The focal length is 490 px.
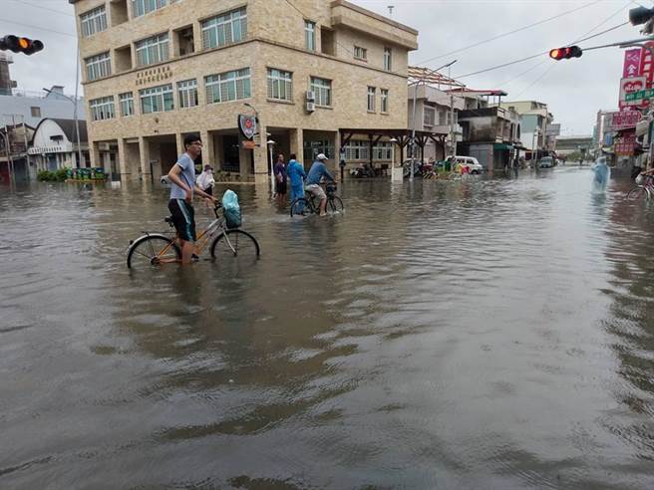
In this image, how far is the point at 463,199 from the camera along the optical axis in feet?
62.0

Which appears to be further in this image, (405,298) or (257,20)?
(257,20)

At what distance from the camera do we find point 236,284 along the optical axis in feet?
21.2

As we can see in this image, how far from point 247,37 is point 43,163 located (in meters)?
37.1

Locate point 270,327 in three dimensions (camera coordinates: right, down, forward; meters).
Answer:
(-0.56, 0.81, 4.81)

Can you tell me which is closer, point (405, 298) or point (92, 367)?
point (92, 367)

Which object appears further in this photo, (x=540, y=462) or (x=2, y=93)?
(x=2, y=93)

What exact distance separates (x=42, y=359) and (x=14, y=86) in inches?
3079

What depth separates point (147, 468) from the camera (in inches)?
105

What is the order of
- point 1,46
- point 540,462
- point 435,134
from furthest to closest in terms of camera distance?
point 435,134
point 1,46
point 540,462

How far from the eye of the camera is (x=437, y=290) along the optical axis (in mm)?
6020

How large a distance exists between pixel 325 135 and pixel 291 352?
120ft

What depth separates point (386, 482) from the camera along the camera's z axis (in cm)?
251

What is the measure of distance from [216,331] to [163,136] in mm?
38846

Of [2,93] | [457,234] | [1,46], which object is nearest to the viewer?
[457,234]

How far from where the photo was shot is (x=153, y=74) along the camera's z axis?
3741 cm

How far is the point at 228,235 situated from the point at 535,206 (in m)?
11.6

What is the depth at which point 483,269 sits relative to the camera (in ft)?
23.3

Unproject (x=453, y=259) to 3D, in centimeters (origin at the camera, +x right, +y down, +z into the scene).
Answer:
(203, 23, 783)

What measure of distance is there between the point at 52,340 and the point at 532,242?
8.10 metres

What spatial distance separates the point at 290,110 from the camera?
3338 cm

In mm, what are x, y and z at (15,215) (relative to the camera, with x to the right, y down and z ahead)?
(-10063, -950, 15703)

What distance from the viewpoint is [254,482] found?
2.53 meters
